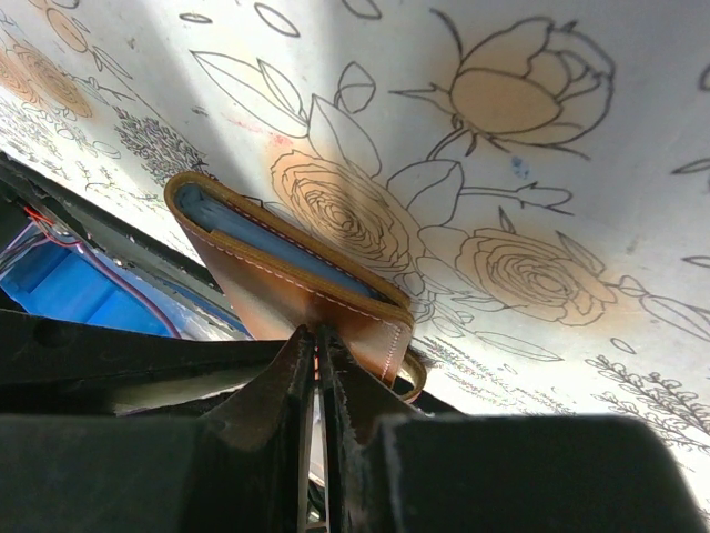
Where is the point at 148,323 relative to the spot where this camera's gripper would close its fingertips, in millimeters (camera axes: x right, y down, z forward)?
(-342, 78, 645)

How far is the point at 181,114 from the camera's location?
0.360 feet

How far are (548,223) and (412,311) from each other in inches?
2.45

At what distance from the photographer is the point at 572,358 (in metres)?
0.10

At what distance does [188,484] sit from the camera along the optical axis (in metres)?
0.03

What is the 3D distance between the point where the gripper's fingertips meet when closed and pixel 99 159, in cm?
11.5

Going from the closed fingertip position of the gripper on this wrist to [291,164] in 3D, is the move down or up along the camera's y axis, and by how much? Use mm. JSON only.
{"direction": "up", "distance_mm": 41}

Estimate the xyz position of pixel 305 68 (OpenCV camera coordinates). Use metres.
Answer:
(-0.008, -0.030, 0.073)

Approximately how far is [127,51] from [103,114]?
48 millimetres

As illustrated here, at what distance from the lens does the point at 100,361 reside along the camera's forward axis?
0.393ft

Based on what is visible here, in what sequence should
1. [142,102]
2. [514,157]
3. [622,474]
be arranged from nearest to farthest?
[622,474]
[514,157]
[142,102]

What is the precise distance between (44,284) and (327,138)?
31.86 inches

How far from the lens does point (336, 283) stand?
125 mm

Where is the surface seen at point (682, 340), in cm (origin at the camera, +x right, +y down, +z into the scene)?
(5.0, 1.1, 7.7)

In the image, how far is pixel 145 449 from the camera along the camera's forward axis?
3.2 cm

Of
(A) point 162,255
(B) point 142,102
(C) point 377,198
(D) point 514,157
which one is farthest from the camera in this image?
(A) point 162,255

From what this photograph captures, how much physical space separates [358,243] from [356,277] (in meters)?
0.01

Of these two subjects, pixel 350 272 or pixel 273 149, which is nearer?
pixel 273 149

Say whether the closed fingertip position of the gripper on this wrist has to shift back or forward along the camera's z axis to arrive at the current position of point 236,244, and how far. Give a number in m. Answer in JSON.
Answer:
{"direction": "back", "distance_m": 0.021}

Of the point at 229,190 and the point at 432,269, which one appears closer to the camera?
the point at 432,269

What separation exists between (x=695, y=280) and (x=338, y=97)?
2.17 inches

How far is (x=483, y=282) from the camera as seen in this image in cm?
9.7

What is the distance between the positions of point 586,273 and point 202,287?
249 millimetres

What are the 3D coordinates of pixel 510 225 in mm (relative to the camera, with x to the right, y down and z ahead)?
(24, -6, 77)

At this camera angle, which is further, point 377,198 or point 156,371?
point 156,371

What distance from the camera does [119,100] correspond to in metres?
0.12

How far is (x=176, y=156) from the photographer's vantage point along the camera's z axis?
13.4 cm
